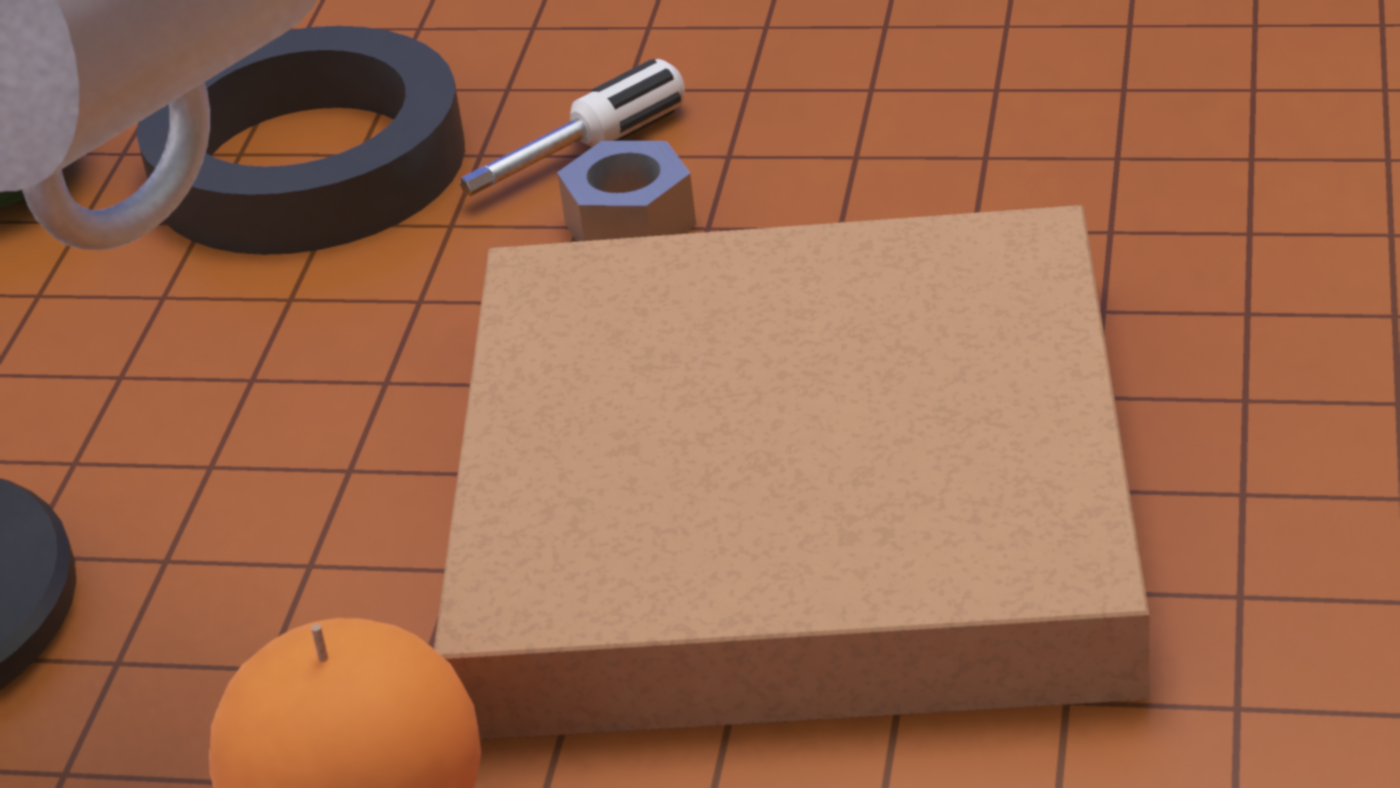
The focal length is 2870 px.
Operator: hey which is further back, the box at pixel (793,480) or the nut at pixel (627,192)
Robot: the nut
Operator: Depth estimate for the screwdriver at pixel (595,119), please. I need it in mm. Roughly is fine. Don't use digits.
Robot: nine hundred seventy-seven millimetres
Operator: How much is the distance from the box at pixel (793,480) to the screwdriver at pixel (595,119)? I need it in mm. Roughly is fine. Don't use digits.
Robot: two hundred thirty-four millimetres
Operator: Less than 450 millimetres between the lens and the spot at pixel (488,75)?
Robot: no
